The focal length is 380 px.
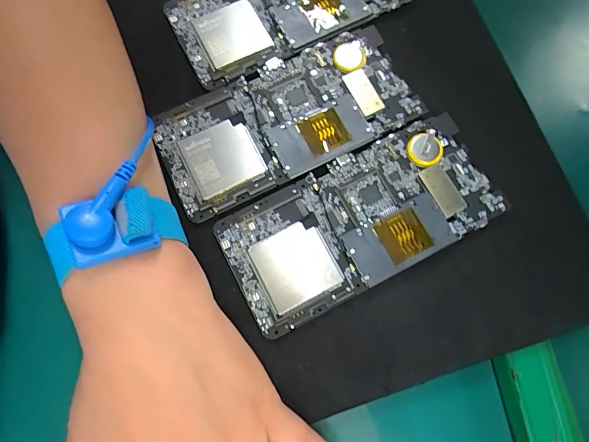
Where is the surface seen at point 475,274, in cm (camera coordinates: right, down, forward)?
(10.2, 3.1, 21.3)

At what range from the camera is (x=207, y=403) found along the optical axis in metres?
0.16

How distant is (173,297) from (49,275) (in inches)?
4.00

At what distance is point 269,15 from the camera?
239 millimetres

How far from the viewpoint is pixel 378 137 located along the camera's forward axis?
224mm

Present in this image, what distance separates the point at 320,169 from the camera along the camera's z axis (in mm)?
222

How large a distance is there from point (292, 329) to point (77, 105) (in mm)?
147

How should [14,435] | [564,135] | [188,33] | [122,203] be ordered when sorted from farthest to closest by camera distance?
[564,135], [188,33], [14,435], [122,203]

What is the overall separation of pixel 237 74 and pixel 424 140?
0.395 ft

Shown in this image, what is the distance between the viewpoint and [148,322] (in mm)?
156

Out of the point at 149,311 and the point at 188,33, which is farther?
the point at 188,33

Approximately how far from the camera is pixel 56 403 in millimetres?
198

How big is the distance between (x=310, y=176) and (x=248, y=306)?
0.268 ft

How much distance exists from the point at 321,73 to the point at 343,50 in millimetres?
20

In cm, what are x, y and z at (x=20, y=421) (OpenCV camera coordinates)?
(-14.0, 10.2, 19.2)

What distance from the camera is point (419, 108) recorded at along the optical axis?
0.742 feet

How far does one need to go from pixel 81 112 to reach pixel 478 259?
0.21 metres

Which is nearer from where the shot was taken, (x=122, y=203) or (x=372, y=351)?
(x=122, y=203)

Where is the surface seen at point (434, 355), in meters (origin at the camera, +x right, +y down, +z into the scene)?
(0.075, 0.072, 0.202)

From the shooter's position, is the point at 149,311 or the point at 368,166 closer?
the point at 149,311

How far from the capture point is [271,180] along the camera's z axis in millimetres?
217

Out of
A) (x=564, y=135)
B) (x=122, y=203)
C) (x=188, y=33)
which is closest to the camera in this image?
(x=122, y=203)

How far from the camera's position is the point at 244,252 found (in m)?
0.21
